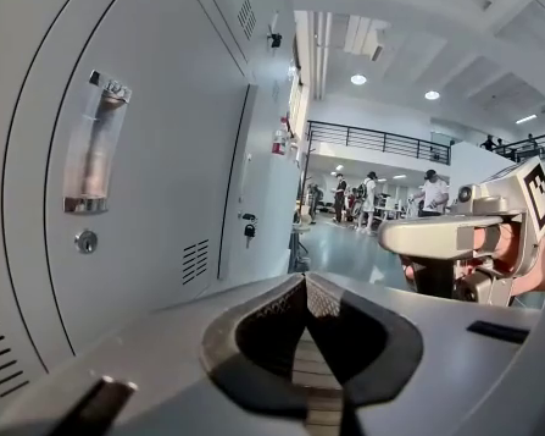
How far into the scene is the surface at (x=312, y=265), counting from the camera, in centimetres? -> 223.2 cm.
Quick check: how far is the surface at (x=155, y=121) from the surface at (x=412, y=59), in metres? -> Around 5.687 m.
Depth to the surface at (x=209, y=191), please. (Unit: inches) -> I'd estimate 11.6 in.
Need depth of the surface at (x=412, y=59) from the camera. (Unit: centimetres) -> Approximately 268.2 cm.
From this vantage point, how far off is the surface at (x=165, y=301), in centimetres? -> I'd say 22.9 cm.
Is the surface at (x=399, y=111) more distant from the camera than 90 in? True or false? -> true
